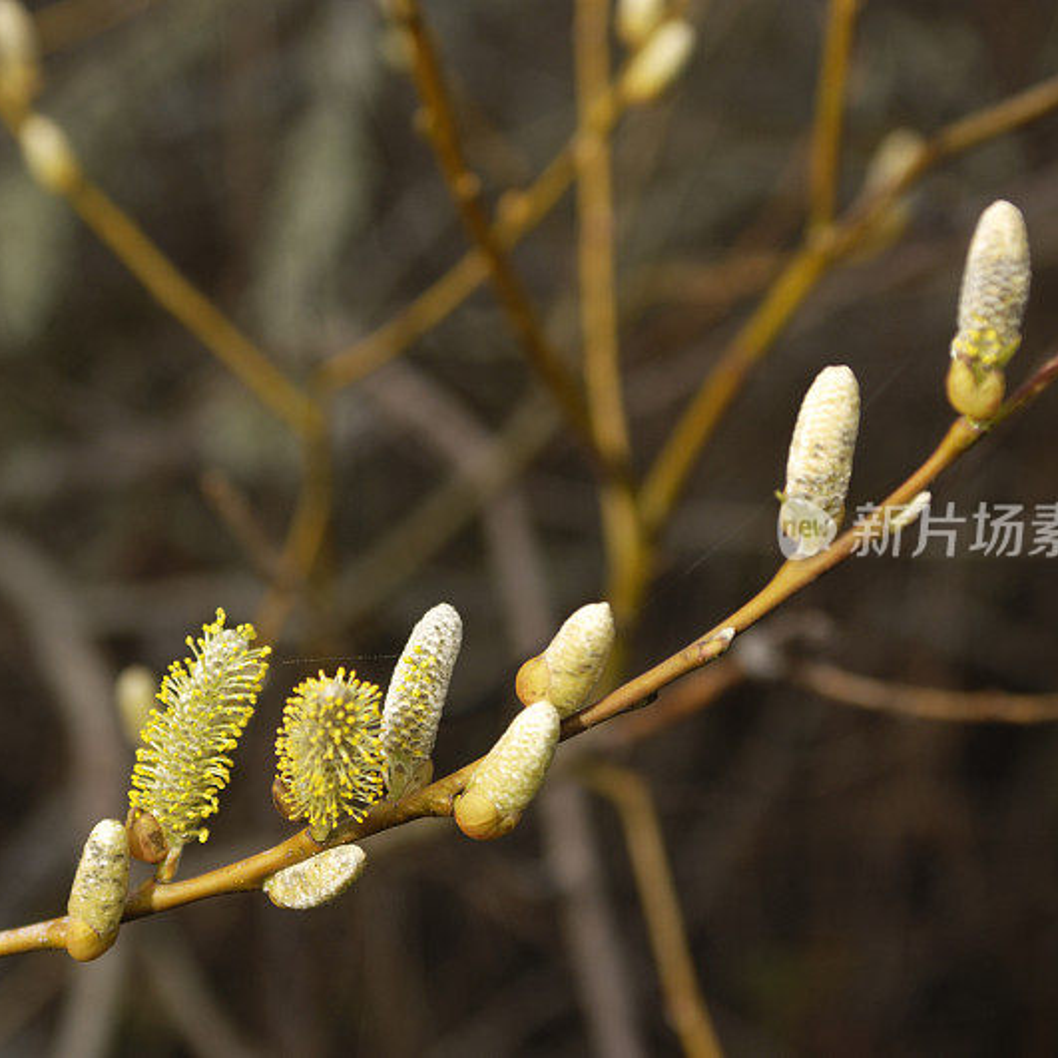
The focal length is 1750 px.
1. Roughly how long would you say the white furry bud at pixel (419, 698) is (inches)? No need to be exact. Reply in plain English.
Based on the photo, the length of the white furry bud at pixel (419, 698) is estimated at 1 inch.
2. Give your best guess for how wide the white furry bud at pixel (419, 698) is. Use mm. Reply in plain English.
Width-wise, the white furry bud at pixel (419, 698) comes in at 7 millimetres.
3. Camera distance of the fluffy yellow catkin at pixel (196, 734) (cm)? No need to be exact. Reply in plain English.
Looking through the camera, the fluffy yellow catkin at pixel (196, 734) is about 21 centimetres away.
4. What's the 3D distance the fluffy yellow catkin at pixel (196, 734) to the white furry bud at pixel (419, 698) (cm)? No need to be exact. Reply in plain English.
The distance from the fluffy yellow catkin at pixel (196, 734) to the white furry bud at pixel (419, 698) is 3 centimetres.
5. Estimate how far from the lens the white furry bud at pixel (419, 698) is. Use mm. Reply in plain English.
Relative to the camera, the white furry bud at pixel (419, 698) sits at a depth of 207 millimetres.
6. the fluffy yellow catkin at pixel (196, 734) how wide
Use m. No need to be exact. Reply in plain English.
The width of the fluffy yellow catkin at pixel (196, 734) is 0.01 metres.
